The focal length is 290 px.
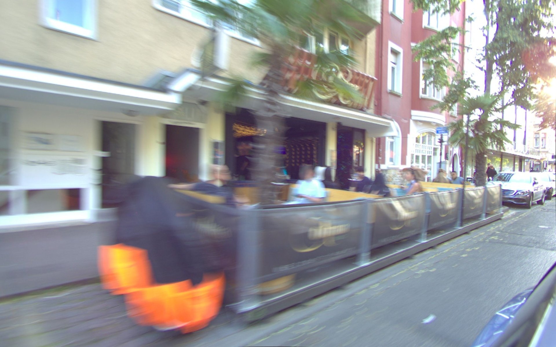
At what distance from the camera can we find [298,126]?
12.1m

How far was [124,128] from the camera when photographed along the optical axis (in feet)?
27.6

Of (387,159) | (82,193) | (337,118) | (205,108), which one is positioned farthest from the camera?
(387,159)

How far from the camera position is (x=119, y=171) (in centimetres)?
885

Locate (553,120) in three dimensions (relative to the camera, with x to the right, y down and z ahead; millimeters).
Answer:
(24940, -4314, 25659)

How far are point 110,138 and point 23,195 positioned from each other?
15.8 feet

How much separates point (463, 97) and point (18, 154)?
1150cm

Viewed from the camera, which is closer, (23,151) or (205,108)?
(23,151)

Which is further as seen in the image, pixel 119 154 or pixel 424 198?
pixel 119 154

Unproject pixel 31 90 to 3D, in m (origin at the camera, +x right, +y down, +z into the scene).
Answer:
(-3.86, -1.22, 4.57)

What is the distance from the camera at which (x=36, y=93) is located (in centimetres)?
481

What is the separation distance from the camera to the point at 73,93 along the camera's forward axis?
4.80 metres

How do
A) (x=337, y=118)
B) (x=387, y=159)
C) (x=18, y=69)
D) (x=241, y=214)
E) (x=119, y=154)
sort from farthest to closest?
(x=387, y=159) → (x=337, y=118) → (x=119, y=154) → (x=241, y=214) → (x=18, y=69)

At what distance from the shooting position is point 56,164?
5.68 m

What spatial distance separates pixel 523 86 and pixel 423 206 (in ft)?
31.0

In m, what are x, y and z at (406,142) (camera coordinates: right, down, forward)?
(6.82, -1.38, 14.83)

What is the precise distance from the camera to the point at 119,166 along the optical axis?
29.1ft

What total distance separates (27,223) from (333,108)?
315 inches

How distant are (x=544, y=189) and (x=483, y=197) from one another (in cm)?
839

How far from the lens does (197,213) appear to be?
23.7 ft

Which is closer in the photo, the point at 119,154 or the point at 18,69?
the point at 18,69

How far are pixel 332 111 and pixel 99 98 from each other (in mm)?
6389

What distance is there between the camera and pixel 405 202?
15.1ft
